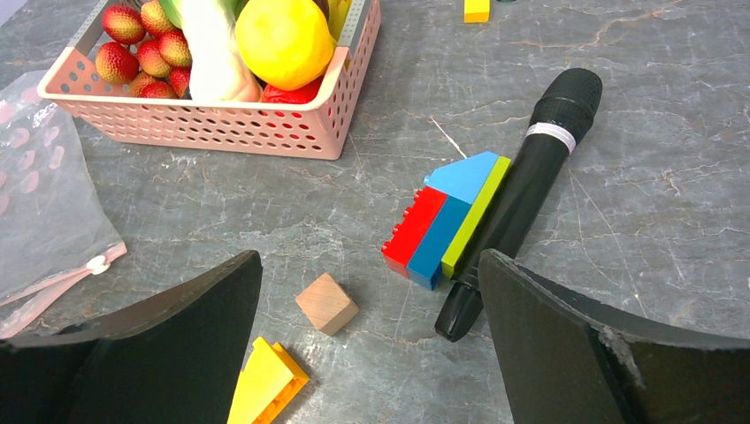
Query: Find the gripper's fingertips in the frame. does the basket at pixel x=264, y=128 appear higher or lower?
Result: higher
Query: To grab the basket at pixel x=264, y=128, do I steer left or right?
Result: left
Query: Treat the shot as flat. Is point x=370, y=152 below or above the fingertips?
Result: above
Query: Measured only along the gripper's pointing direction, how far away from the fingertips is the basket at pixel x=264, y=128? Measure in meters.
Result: 0.178
